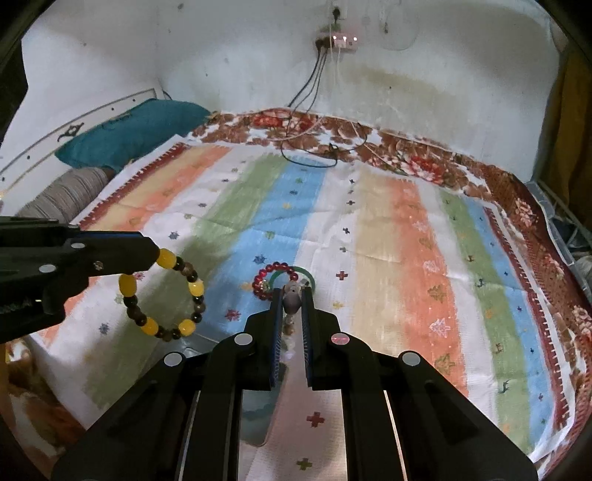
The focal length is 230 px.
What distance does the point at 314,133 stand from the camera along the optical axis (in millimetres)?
857

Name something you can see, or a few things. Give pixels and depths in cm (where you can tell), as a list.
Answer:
- teal pillow (130,133): 61.2 cm
- pale grey bead bracelet (291,300)

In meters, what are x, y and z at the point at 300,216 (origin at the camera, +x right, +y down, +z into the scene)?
(0.010, -0.055, 0.481)

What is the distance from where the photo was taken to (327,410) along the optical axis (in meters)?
0.212

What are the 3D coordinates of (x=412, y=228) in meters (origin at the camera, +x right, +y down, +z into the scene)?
(0.279, -0.031, 0.490)

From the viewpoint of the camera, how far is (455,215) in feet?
1.833

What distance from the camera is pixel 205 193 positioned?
0.529 m

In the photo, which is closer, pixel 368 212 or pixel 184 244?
pixel 184 244

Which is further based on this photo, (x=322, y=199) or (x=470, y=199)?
(x=470, y=199)

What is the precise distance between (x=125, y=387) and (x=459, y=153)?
1.313 meters

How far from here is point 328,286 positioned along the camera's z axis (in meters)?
0.355

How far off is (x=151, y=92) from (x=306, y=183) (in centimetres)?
109.0

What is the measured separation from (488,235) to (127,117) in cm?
141.9

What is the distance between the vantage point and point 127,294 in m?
0.103

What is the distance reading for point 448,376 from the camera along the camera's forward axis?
237 millimetres

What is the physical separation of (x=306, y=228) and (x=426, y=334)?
300 millimetres

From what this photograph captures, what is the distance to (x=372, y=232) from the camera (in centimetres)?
46.2

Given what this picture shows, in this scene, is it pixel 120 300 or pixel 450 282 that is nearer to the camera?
pixel 120 300
